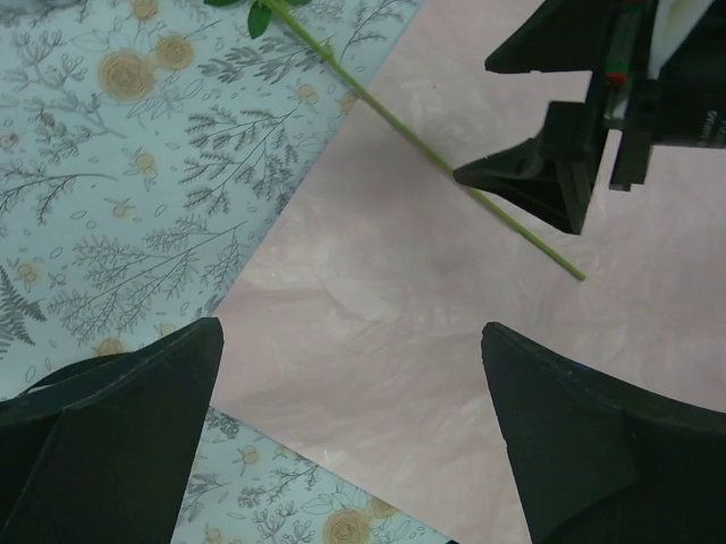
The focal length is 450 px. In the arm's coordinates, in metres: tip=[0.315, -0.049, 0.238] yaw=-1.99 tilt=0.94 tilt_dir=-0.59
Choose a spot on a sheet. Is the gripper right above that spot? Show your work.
Sheet: pixel (354, 316)
Spot straight below the gripper: (295, 309)
Error right in the image ≈ 0.049 m
Error up in the image ≈ -0.007 m
Image right, in the arm's axes = (cos(yaw), sin(yaw)) = (cos(-1.99), sin(-1.99)) = (-0.407, -0.913)
Image up, in the arm's axes = (-sin(yaw), cos(yaw)) = (0.913, -0.407)
Move = error right × image right + error up × image up = 0.049 × (-0.407, -0.913) + (-0.007) × (0.913, -0.407) = (-0.026, -0.042) m
Goal = tip + move = (0.315, -0.049) + (-0.026, -0.042) = (0.289, -0.091) m
Distance to move = √((-0.026)² + (-0.042)²) = 0.049 m
Lined up (within 0.02 m)? 0.049 ≥ 0.02, so no
